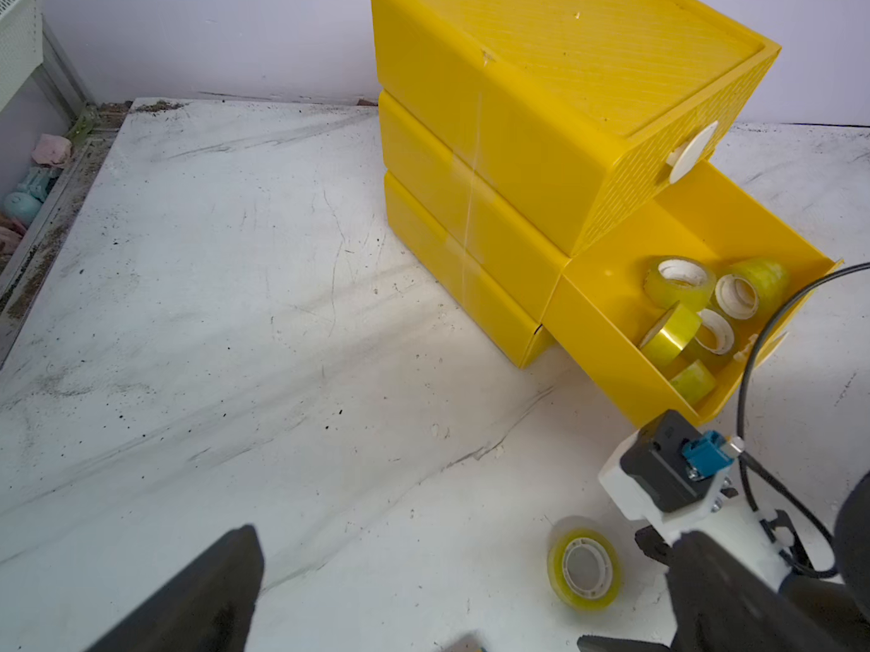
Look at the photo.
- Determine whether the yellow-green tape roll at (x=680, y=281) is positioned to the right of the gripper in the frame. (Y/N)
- Y
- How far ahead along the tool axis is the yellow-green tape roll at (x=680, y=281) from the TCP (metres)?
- 0.257 metres
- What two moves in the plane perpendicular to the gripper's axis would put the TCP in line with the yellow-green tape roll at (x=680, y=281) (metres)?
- right by 0.170 metres; down by 0.046 metres
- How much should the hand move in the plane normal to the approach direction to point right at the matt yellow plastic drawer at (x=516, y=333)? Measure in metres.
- right by 0.038 metres; down by 0.084 metres
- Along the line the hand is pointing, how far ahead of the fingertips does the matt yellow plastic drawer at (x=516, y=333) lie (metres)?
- 0.244 metres
